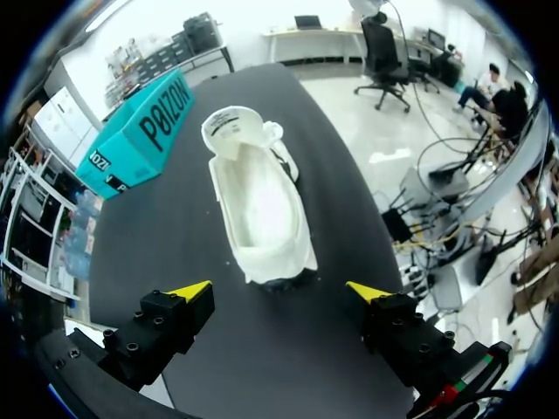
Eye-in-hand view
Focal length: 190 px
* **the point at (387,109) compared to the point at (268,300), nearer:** The point at (268,300).
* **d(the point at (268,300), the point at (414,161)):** 1533 mm.
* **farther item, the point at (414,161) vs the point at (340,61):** The point at (340,61).
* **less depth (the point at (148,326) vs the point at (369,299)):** The point at (148,326).
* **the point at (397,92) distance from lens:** 1564 mm.
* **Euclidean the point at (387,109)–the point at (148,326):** 2216 mm.
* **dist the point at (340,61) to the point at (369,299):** 3689 mm.
